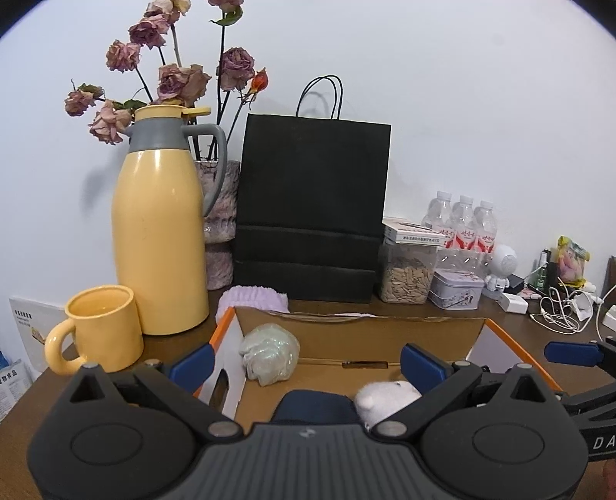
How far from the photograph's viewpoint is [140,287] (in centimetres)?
32.5

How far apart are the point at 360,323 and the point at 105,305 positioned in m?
0.33

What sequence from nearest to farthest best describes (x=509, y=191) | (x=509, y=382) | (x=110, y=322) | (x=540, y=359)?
(x=509, y=382) → (x=110, y=322) → (x=540, y=359) → (x=509, y=191)

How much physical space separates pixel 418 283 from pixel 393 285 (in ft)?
0.16

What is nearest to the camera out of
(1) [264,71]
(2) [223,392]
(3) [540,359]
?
(2) [223,392]

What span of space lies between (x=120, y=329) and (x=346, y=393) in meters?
0.26

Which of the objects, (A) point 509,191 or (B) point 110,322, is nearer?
(B) point 110,322

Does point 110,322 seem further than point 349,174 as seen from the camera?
No

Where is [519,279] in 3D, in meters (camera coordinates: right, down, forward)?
(0.558, 0.005, 0.609)

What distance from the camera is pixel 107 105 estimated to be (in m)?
0.29

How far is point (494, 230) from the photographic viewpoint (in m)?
0.56

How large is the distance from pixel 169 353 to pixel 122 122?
34.9cm

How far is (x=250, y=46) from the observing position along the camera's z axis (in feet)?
1.49

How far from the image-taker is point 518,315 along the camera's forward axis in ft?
1.66

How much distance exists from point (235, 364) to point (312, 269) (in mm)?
264

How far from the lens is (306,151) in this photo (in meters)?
0.45

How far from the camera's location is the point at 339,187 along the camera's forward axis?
463mm

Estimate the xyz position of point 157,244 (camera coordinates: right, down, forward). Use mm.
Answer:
(-189, -42, 320)

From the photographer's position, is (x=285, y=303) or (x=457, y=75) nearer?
(x=285, y=303)

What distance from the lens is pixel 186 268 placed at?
35.8cm

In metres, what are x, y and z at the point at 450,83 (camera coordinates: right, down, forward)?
(0.326, -0.447, 0.485)

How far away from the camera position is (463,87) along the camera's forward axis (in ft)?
1.59

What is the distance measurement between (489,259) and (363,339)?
46.4cm
